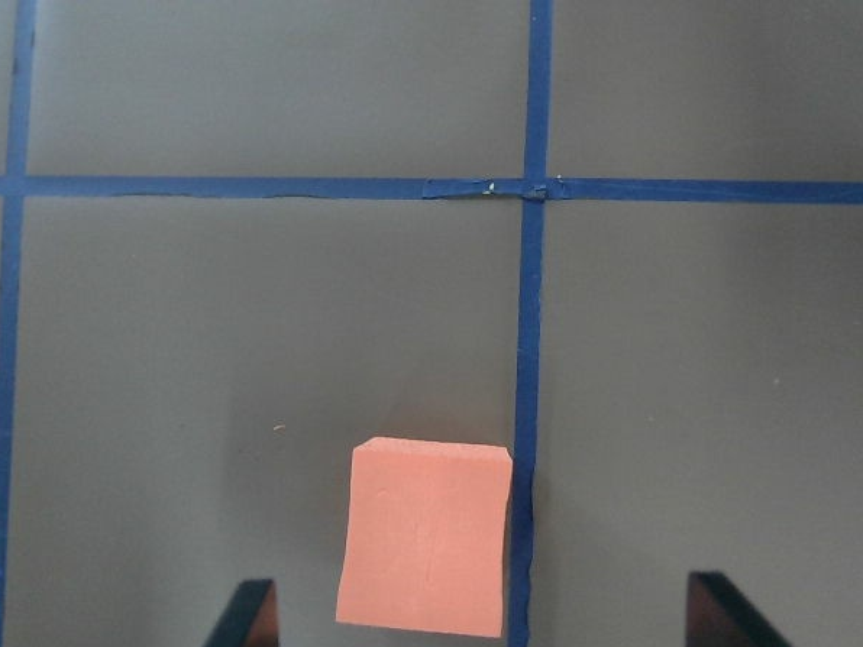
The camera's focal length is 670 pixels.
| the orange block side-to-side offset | Left: 1.2 cm |
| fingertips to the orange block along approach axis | 7.9 cm |
